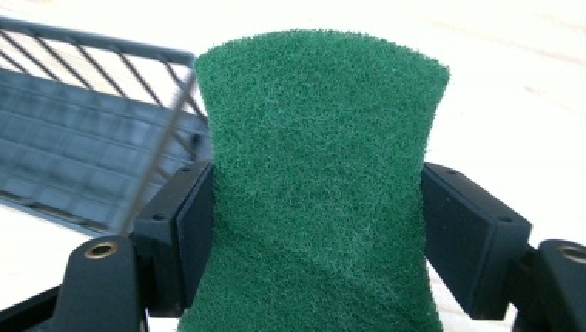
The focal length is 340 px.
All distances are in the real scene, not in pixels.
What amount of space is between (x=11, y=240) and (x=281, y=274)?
260mm

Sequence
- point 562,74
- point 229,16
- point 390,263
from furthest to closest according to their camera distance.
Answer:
point 229,16 > point 562,74 > point 390,263

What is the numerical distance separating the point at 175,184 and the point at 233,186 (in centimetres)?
1.4

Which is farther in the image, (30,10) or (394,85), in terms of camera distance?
(30,10)

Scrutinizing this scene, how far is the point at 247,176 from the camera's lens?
3.24 inches

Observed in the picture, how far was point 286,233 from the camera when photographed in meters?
0.08

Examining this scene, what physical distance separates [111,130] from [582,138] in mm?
334

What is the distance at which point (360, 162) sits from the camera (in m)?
0.08

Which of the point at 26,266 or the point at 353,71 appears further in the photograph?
the point at 26,266

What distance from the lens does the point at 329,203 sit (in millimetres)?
81

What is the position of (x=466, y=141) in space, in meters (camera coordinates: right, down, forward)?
(0.124, -0.018, 0.240)

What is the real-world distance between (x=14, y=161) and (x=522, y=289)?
30.4 cm

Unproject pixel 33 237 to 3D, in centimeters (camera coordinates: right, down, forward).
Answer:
(-18.9, 5.2, 23.9)

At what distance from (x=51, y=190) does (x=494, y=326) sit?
11.83 inches

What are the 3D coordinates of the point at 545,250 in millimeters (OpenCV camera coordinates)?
(46, 16, 62)

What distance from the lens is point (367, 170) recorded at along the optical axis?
0.08 m

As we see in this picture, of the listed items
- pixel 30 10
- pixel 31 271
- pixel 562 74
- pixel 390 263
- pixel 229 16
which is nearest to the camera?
pixel 390 263

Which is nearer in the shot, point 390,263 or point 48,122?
point 390,263

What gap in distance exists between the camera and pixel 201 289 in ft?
0.27

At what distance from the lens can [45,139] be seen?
0.24m

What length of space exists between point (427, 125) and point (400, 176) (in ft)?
0.05

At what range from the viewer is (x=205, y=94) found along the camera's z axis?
0.277 ft

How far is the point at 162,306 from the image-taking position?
0.223ft
